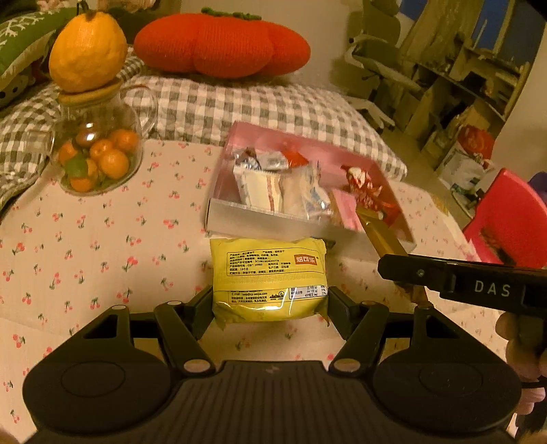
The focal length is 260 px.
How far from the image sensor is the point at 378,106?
2.00 m

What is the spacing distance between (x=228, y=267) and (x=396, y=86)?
256.1 centimetres

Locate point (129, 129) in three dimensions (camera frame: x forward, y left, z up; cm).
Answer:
(28.5, 19.0, 13.8)

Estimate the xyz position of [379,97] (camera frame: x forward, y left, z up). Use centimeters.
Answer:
(186.9, -95.4, 119.0)

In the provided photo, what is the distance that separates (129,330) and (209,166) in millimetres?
305

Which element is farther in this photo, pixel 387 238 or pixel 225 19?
pixel 225 19

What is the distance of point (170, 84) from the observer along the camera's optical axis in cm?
35.0

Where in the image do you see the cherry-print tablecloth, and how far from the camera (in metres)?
[103, 246], 0.222 metres

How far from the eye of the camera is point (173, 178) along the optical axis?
1.028 feet

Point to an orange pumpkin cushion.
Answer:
[222,44]

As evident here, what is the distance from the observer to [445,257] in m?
0.36

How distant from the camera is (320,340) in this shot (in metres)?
0.22

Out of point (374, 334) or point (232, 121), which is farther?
point (232, 121)

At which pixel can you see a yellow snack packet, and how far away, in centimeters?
[268,277], 14.4 centimeters

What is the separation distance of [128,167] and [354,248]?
0.30m

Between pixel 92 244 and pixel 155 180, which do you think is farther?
pixel 155 180

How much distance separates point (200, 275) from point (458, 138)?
6.192 feet

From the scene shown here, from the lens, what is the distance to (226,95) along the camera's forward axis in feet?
1.24

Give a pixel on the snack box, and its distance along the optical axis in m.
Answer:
(239, 219), 0.254 m

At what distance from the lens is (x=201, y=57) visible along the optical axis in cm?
32.2

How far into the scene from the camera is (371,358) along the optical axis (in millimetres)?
62

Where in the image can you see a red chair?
[509, 222]
